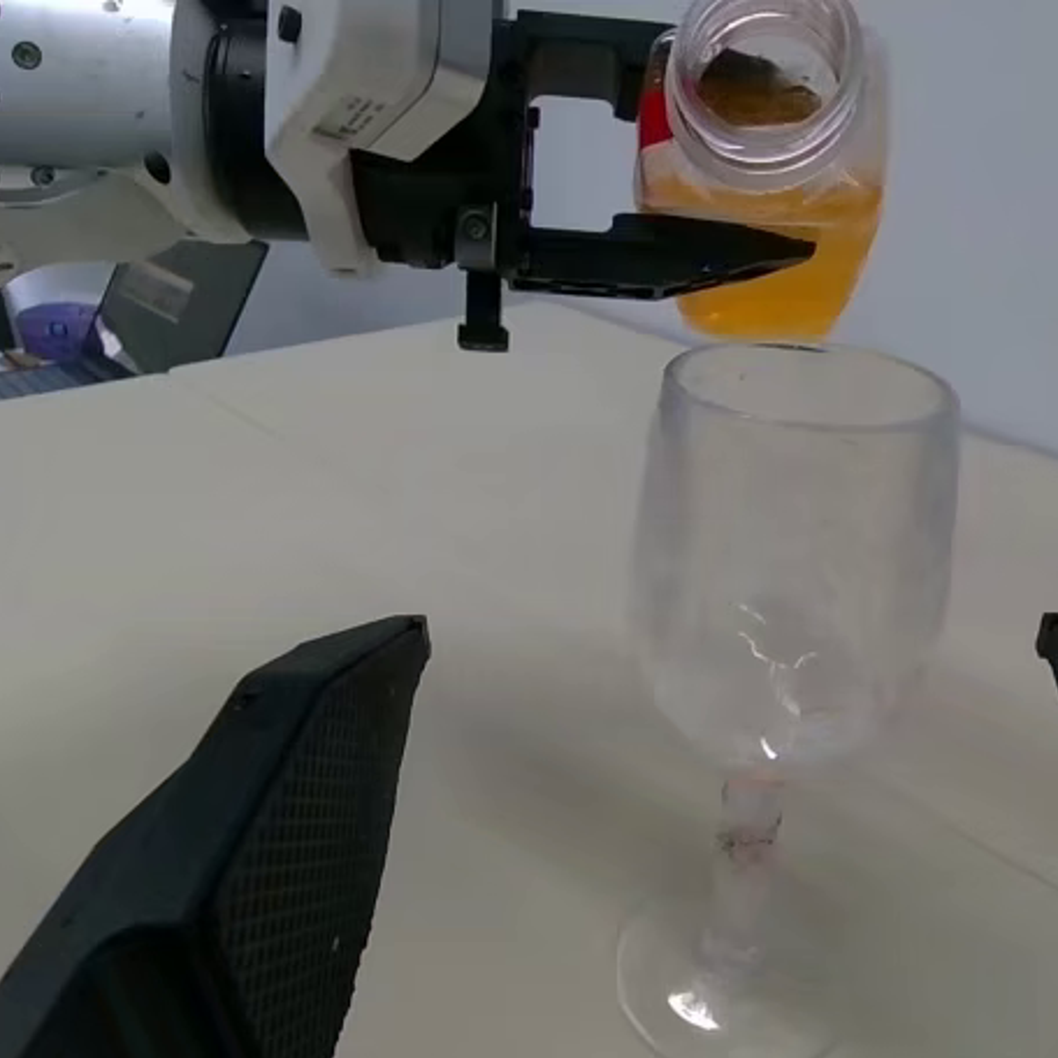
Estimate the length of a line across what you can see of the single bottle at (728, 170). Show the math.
Real size ≈ 5.2 cm
Edge pixels: (639, 170), (882, 170)
Apparent size = 882 - 639 = 243 px
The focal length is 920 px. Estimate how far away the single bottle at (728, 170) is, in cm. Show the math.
Depth = focal length · real size / apparent size = 920 · 5.2 / 243 = 19.7 cm
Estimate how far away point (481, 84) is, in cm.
15.6
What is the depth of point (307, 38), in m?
0.149
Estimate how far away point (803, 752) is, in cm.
19.1
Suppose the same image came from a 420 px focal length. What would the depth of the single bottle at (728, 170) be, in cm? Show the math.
Depth = focal length · real size / apparent size = 420 · 5.2 / 243 = 9.0 cm
